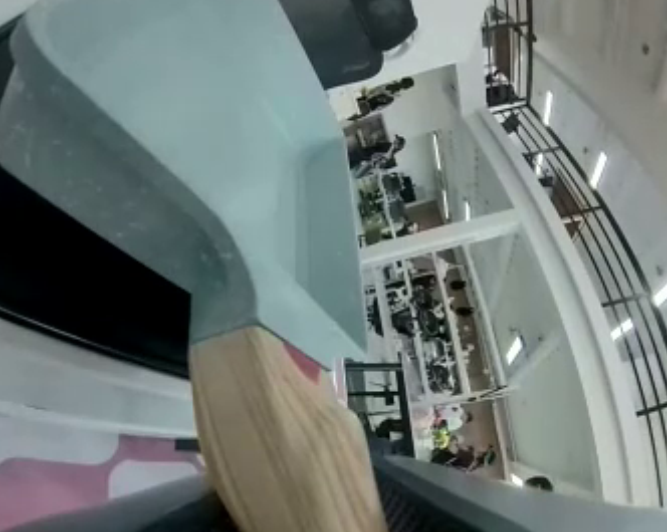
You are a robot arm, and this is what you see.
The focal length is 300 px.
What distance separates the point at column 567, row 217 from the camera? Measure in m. 3.6 metres.
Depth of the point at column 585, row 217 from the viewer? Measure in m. 3.5 metres.
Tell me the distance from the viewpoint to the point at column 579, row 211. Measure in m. 3.5 metres.
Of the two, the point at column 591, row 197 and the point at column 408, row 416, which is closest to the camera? The point at column 408, row 416.
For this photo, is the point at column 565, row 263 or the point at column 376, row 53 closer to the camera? The point at column 376, row 53.
